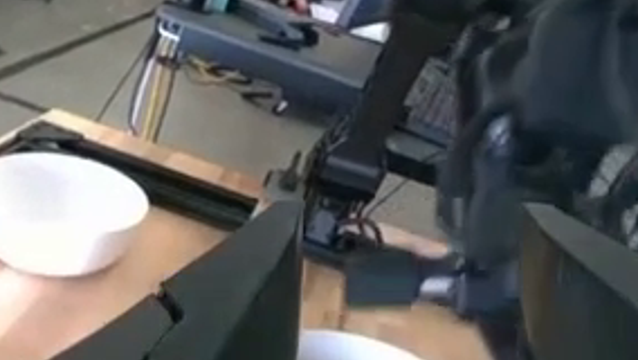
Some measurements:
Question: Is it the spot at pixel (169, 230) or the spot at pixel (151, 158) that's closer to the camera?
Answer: The spot at pixel (169, 230) is closest.

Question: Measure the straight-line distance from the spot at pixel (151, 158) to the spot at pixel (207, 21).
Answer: About 43.9 cm.

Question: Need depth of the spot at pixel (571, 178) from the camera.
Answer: I'd say 30.6 cm.

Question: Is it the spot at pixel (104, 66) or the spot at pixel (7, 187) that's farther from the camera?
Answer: That's the spot at pixel (104, 66).

